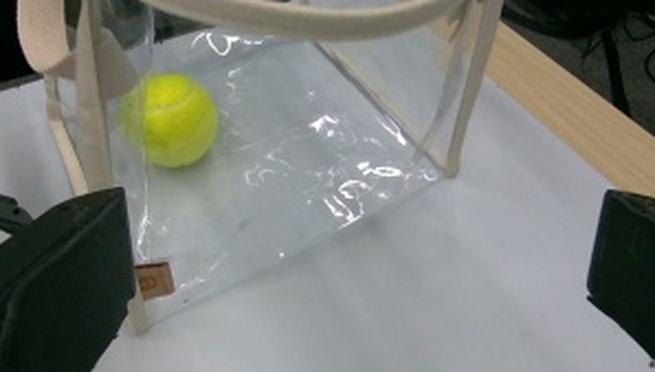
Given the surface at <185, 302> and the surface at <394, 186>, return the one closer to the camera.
surface at <185, 302>
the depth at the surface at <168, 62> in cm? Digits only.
43.3
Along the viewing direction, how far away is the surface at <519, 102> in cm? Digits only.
43.9
